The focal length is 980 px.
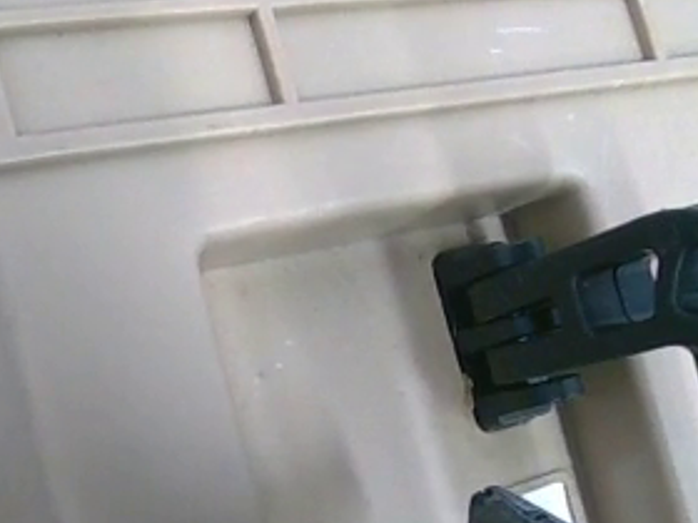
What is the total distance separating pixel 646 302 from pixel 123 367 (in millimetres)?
81

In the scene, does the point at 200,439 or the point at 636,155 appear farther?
the point at 636,155

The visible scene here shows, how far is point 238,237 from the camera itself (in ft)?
0.503

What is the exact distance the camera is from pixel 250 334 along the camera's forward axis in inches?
6.62

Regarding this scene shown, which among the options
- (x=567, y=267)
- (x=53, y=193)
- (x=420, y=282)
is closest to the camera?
(x=53, y=193)

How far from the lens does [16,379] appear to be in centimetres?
12.9

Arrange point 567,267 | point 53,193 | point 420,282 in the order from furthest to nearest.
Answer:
point 420,282, point 567,267, point 53,193

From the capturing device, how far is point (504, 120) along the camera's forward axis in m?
0.184

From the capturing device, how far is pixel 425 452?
181 millimetres

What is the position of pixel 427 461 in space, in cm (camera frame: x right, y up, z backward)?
(1.4, -3.7, -18.1)

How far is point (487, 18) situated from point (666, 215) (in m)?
0.057

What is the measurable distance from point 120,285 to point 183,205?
0.054 ft

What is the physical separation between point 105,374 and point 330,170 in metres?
0.052

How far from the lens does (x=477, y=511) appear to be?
14.7 cm

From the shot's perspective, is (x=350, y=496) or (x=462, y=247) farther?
(x=462, y=247)

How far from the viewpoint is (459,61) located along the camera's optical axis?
0.183 m

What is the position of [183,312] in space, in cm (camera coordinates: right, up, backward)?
(-2.5, -0.8, -14.3)

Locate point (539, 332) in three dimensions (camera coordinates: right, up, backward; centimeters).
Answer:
(3.3, -1.3, -17.6)

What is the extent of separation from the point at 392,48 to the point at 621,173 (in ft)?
0.172

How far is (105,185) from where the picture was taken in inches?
5.58

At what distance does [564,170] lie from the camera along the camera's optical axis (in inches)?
7.44

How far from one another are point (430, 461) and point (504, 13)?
0.274 feet

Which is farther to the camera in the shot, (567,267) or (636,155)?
(636,155)
